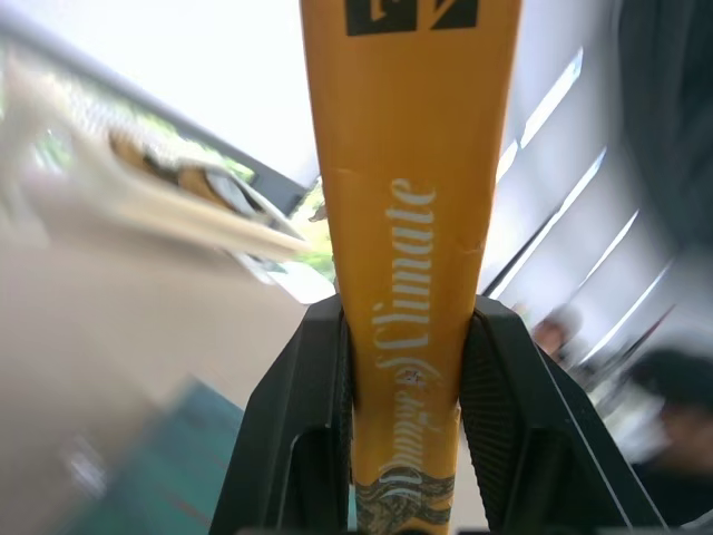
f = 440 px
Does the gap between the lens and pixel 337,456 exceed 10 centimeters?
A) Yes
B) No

B) No

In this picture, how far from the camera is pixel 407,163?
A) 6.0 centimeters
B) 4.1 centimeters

A) 6.0 centimeters

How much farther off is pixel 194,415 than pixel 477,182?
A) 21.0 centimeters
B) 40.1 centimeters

A) 21.0 centimeters

